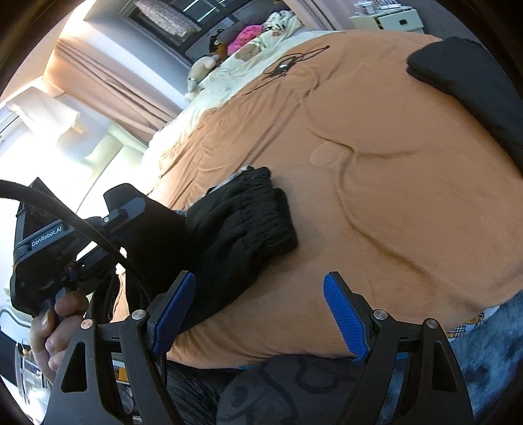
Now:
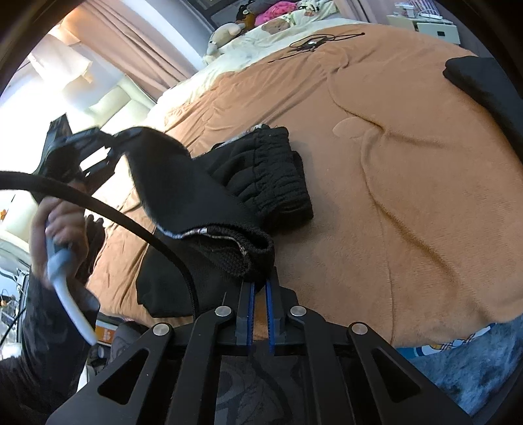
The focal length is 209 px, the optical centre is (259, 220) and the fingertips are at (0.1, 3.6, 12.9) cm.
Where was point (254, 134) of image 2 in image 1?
[241, 177]
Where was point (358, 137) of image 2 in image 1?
[331, 163]
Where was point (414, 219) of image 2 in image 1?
[388, 233]
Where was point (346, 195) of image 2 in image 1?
[326, 221]
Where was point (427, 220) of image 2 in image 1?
[401, 231]
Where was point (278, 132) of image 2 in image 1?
[260, 173]
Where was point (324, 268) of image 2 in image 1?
[312, 291]
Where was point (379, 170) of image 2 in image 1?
[353, 191]
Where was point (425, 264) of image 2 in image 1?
[402, 271]
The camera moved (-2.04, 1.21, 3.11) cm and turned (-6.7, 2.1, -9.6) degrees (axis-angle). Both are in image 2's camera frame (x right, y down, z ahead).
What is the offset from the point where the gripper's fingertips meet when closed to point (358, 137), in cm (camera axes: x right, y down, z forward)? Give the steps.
Match in image 1: (331, 163)
Lens distortion: too large to triangulate
Depth by eye ≈ 22.6 cm
Right of the camera ≈ 12.4 cm
Down from the camera ≈ -10.4 cm
From the fingertips = (right, down, depth) - fingertips = (12.4, -10.4, 22.6) - (0.1, 3.6, 12.9) = (12.3, -14.0, 9.7) cm
Between the fingers? no
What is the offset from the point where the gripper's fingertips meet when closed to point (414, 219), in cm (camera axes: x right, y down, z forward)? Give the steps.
Match in image 1: (388, 233)
Lens distortion: too large to triangulate
Depth by eye ≈ 14.3 cm
Right of the camera ≈ 13.4 cm
Down from the camera ≈ 0.0 cm
From the fingertips = (right, down, depth) - fingertips = (13.4, 0.0, 14.3) - (0.1, 3.6, 12.9) = (13.3, -3.6, 1.4) cm
Between the fingers? no
